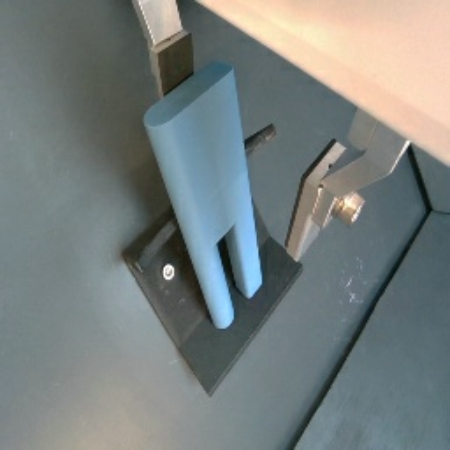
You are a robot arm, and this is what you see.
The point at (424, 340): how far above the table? 4.8 cm.
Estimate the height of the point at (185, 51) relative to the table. 10.7 cm.
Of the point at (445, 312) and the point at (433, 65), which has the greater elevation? The point at (433, 65).
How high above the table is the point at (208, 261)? 6.4 cm.
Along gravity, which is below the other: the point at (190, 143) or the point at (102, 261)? The point at (102, 261).
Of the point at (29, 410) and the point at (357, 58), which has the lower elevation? The point at (29, 410).
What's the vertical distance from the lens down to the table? 23.4 cm.
